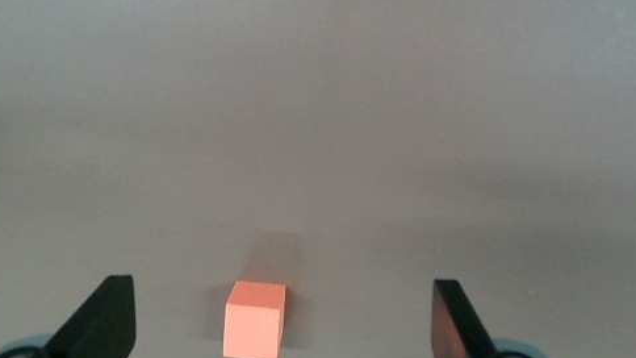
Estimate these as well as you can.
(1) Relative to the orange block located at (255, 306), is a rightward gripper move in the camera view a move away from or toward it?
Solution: away from
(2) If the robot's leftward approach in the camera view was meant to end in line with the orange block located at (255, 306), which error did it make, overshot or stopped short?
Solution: stopped short
